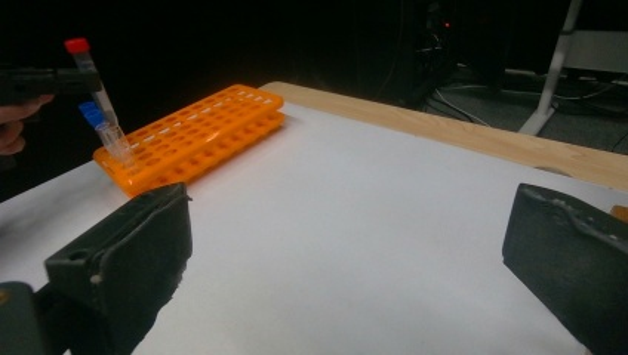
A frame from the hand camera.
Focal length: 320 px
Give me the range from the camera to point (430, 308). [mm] 239
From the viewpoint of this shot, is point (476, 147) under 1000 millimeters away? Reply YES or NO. YES
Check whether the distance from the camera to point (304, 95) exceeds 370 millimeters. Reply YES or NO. YES
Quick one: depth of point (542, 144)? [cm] 40.3
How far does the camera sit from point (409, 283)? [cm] 25.8
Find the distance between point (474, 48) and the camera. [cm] 169.9
